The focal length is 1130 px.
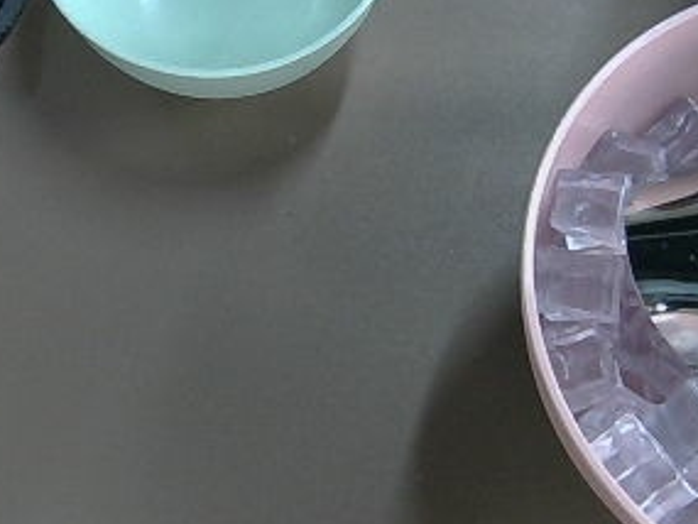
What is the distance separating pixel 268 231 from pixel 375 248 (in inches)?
1.64

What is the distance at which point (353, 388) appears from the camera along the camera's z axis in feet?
1.35

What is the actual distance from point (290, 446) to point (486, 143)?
142mm

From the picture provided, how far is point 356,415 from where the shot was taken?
1.341 ft

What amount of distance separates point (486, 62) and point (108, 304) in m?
0.18

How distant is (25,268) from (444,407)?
16.5 cm

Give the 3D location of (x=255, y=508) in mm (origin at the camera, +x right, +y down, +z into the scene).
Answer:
(-33, 87, 396)

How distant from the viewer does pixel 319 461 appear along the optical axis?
0.40 meters

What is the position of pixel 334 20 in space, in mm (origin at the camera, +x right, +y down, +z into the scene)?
(-6, -93, 440)

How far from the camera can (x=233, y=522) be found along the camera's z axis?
394 millimetres

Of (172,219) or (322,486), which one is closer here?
(322,486)

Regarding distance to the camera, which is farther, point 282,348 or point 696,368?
point 282,348

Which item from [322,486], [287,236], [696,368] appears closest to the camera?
[696,368]

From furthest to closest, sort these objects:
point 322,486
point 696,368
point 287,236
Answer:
1. point 287,236
2. point 322,486
3. point 696,368

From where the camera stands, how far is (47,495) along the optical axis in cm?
39.5

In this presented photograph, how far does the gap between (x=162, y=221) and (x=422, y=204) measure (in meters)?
0.10

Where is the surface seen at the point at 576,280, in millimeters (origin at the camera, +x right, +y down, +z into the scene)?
(71, 6, 357)

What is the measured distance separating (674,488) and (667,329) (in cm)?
4.8

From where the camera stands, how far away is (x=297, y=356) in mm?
415

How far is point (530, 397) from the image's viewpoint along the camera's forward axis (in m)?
0.41

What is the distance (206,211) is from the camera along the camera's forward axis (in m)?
0.43

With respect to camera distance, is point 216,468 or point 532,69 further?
point 532,69

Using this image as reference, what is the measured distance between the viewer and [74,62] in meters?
0.45
